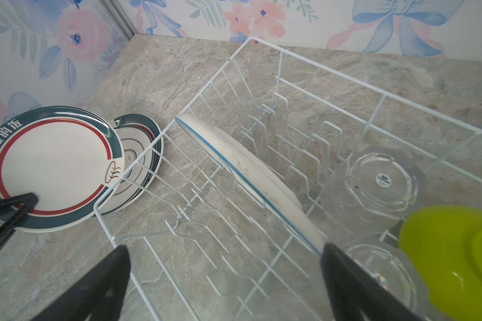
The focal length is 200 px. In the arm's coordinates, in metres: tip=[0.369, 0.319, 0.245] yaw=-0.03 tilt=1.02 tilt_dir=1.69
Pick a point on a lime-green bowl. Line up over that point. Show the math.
Lime-green bowl: pixel (462, 269)
Spot straight below the gripper: (262, 264)
Error right in the image ≈ 0.185 m
Error up in the image ≈ -0.005 m
Image right, in the arm's axes = (cos(yaw), sin(yaw)) = (cos(-0.03), sin(-0.03)) = (1.000, -0.030)
Image up, in the arm's axes = (-sin(yaw), cos(yaw)) = (0.030, 1.000)
Move = error right · image right + error up · image up = 0.185 · (1.000, -0.030) + (-0.005) · (0.030, 1.000) = (0.185, -0.011) m
New position = tip + move = (0.369, 0.319) + (0.185, -0.011) = (0.554, 0.308) m
Length of the move = √(0.185² + (-0.011)²) = 0.185 m
Lined up before the move (within 0.02 m)? 0.185 ≥ 0.02, so no
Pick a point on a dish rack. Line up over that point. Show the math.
Dish rack: pixel (216, 255)
Spot straight below the gripper: (262, 264)
Error right in the image ≈ -0.068 m
Error up in the image ≈ 0.012 m
Image right, in the arm's axes = (cos(yaw), sin(yaw)) = (cos(-0.03), sin(-0.03)) = (1.000, -0.030)
Image up, in the arm's axes = (-sin(yaw), cos(yaw)) = (0.030, 1.000)
Move = error right · image right + error up · image up = -0.068 · (1.000, -0.030) + 0.012 · (0.030, 1.000) = (-0.068, 0.014) m
New position = tip + move = (0.369, 0.319) + (-0.068, 0.014) = (0.301, 0.333) m
Length of the move = √((-0.068)² + 0.014²) = 0.069 m
Lined up before the move (within 0.02 m)? 0.069 ≥ 0.02, so no
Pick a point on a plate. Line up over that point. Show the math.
Plate: pixel (54, 153)
Spot straight below the gripper: (262, 264)
Error right in the image ≈ -0.308 m
Error up in the image ≈ 0.148 m
Image right, in the arm's axes = (cos(yaw), sin(yaw)) = (cos(-0.03), sin(-0.03)) = (1.000, -0.030)
Image up, in the arm's axes = (-sin(yaw), cos(yaw)) = (0.030, 1.000)
Move = error right · image right + error up · image up = -0.308 · (1.000, -0.030) + 0.148 · (0.030, 1.000) = (-0.304, 0.157) m
New position = tip + move = (0.369, 0.319) + (-0.304, 0.157) = (0.065, 0.476) m
Length of the move = √((-0.304)² + 0.157²) = 0.342 m
Lined up before the move (within 0.02 m)? 0.342 ≥ 0.02, so no
